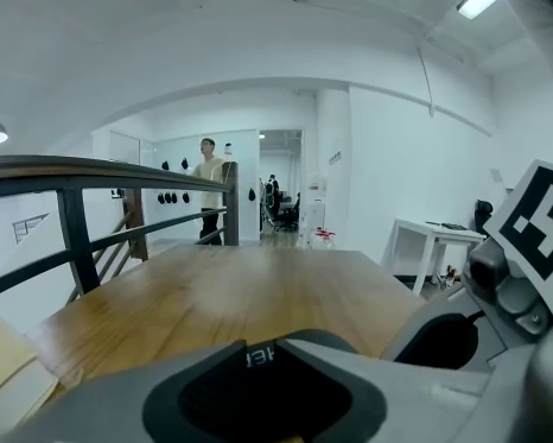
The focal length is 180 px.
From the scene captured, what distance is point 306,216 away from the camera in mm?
2921

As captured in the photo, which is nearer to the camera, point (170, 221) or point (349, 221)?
point (170, 221)

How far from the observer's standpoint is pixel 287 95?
333.9 centimetres

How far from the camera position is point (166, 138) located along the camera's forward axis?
349.7 cm

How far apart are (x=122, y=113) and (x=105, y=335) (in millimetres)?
2940

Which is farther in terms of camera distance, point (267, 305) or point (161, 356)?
point (267, 305)

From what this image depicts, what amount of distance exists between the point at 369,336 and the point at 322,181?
9.544 feet

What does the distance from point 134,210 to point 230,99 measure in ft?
9.435

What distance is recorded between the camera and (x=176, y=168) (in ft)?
12.004

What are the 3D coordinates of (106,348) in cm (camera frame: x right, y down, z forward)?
(-18.5, 13.1, 11.3)

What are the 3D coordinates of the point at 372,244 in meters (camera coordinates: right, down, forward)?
(0.892, 0.187, 1.577)

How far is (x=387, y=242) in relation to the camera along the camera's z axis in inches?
58.84

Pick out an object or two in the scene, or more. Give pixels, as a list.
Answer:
- dark case [266,404]

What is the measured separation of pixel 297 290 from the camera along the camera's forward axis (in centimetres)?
28.6

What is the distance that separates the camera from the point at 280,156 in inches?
178.53

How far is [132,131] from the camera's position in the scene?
287.4cm

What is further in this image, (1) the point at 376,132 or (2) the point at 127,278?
(1) the point at 376,132

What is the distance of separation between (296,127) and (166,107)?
2.819 m
